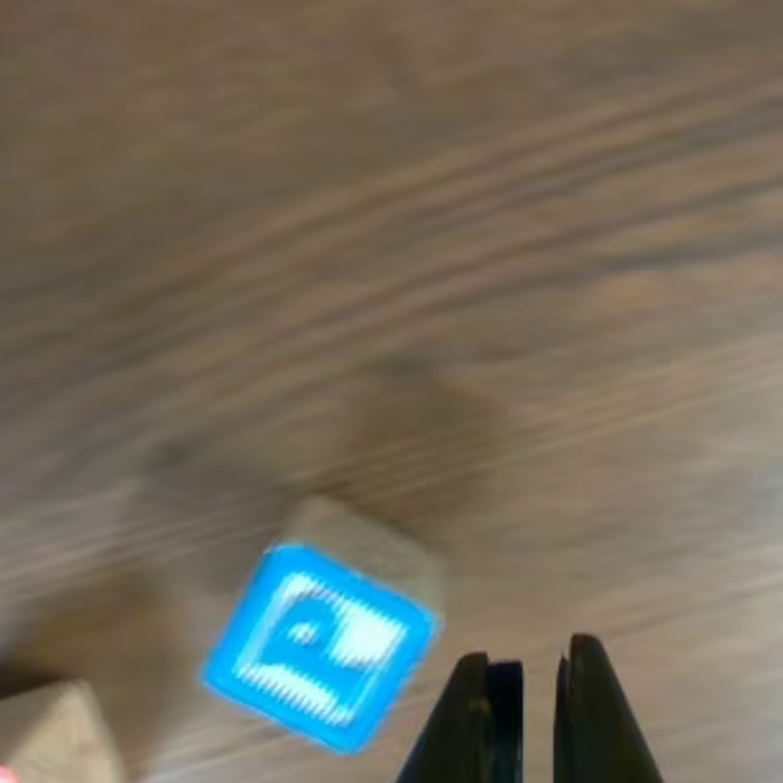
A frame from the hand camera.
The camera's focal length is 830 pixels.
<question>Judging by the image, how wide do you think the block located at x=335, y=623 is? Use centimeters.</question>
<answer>Best guess: 3.1 cm.</answer>
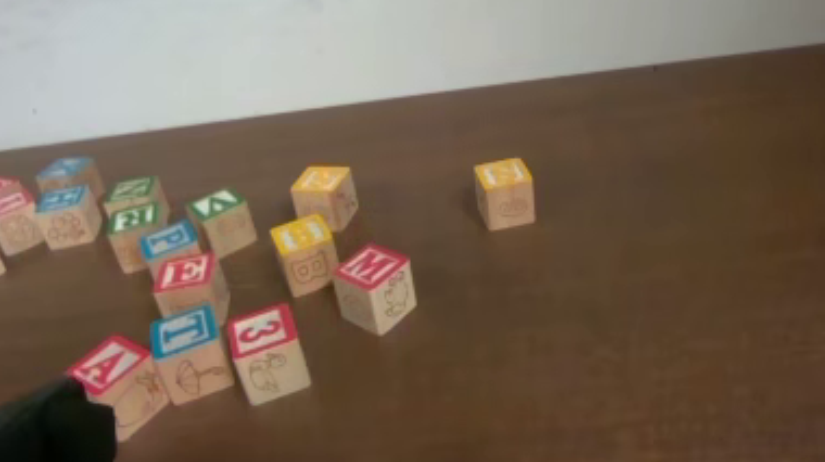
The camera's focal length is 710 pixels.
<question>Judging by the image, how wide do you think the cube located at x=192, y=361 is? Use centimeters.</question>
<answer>Best guess: 3.0 cm.</answer>
